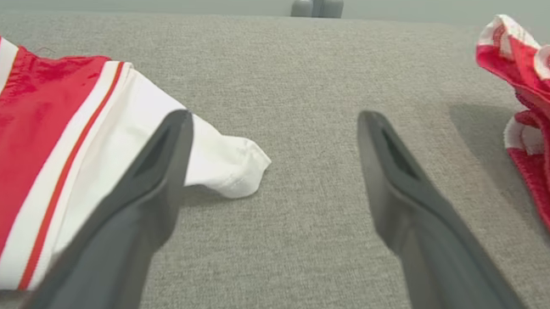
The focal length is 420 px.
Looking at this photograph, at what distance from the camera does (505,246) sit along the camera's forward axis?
0.721 feet

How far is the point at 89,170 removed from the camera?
0.190 metres

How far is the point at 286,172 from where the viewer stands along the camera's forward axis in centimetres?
22.9

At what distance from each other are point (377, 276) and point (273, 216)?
55 mm

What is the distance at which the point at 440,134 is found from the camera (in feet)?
0.896

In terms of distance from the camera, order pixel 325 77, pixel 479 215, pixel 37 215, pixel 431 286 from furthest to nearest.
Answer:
pixel 325 77, pixel 479 215, pixel 37 215, pixel 431 286

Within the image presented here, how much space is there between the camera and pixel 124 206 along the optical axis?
0.079m

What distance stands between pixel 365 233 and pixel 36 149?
164mm

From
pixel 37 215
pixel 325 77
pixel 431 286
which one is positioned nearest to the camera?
pixel 431 286

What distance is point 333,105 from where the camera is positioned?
275 millimetres

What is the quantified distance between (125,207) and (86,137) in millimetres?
141

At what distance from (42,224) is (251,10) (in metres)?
0.582

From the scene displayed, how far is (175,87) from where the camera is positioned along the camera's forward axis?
26.7 centimetres

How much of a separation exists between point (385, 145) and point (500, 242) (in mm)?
160

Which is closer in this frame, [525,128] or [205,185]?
[205,185]

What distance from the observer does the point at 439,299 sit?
70 millimetres

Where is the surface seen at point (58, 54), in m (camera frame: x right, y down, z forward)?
(-0.151, -0.069, 0.274)

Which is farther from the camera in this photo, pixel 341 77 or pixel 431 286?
pixel 341 77

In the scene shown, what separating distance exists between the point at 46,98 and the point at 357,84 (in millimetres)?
204

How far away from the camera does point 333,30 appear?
0.365 metres

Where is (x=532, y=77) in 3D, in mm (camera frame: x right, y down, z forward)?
(150, -45, 236)

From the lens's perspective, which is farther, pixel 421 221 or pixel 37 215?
pixel 37 215

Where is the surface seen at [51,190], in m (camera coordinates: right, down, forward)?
(-0.097, 0.016, 0.178)
